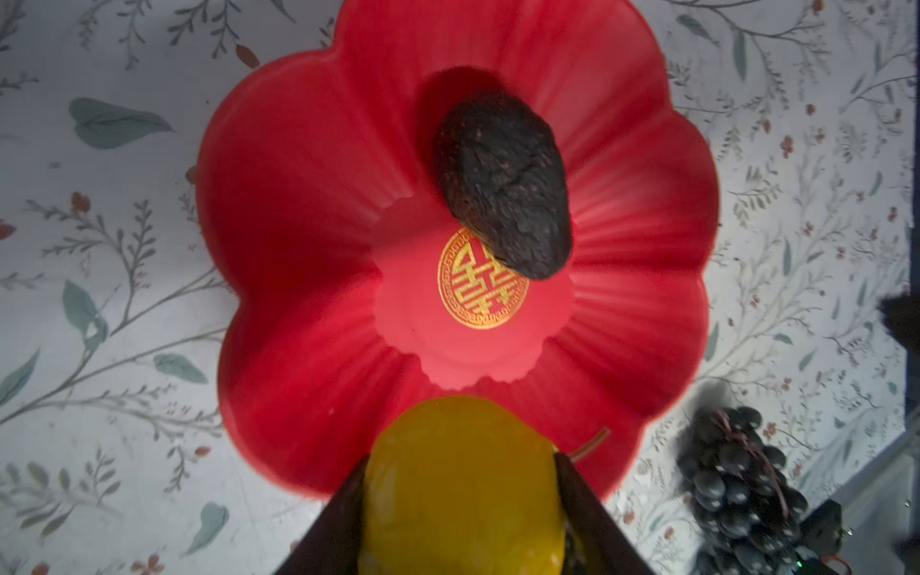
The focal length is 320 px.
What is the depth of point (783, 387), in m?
0.32
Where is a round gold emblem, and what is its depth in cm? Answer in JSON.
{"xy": [483, 292], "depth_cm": 19.5}
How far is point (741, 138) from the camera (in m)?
0.25
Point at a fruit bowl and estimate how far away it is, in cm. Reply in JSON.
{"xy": [385, 316], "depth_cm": 17.7}
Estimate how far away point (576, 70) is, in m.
0.17
